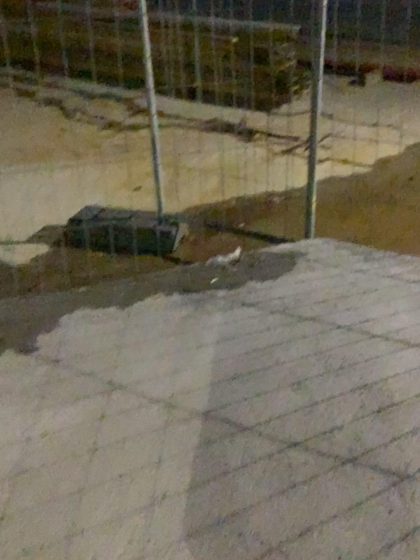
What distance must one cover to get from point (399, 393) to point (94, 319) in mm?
1249

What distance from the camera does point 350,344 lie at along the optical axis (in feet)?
7.85

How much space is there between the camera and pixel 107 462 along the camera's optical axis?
2.00m

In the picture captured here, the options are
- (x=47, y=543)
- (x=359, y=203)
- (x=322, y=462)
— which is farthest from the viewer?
(x=359, y=203)

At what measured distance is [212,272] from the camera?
2.98 meters

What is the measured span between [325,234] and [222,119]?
3.70ft

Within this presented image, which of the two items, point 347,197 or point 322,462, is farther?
point 347,197

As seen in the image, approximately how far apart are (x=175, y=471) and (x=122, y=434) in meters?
0.25

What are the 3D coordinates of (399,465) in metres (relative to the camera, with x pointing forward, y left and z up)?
(1.85, -0.53, -0.51)

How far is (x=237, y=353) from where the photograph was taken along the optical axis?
2.42 meters

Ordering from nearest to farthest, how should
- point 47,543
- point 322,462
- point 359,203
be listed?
1. point 47,543
2. point 322,462
3. point 359,203

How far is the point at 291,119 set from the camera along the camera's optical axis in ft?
10.0

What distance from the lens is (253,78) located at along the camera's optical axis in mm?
2996

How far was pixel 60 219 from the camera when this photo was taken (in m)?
4.14

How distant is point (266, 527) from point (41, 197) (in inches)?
122

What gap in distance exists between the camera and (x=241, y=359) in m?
2.38

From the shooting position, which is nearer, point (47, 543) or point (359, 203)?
point (47, 543)

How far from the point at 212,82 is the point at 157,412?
169 cm

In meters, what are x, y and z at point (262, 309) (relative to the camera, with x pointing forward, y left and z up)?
(2.67, -0.21, -0.12)

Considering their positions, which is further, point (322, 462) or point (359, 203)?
point (359, 203)

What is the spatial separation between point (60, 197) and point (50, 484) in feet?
8.71

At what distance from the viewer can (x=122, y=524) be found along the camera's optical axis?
1.79 metres

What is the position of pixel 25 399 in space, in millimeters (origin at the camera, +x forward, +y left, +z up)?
(2303, 620, -402)
